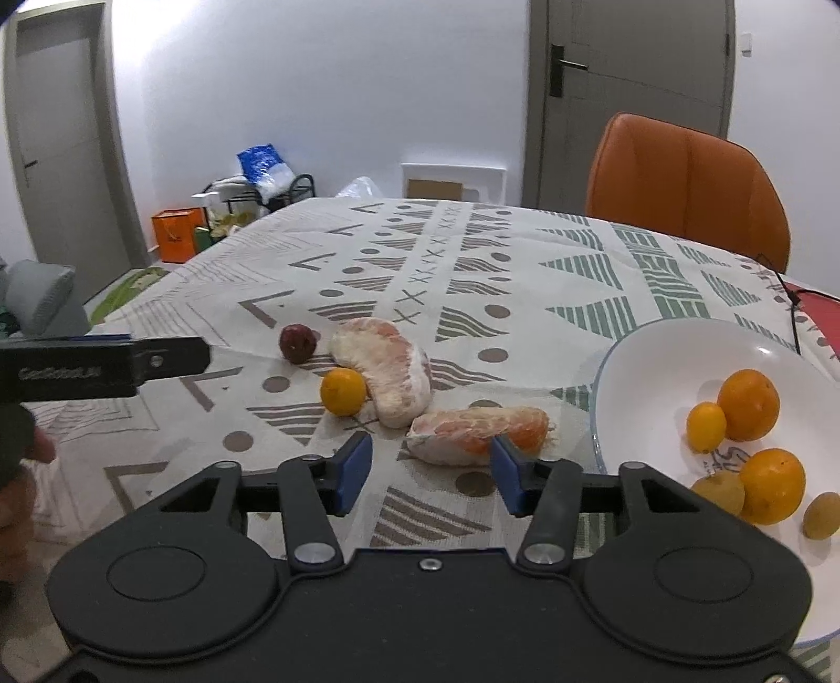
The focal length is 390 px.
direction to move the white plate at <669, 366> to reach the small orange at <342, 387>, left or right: left
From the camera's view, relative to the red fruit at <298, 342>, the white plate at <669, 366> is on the right.
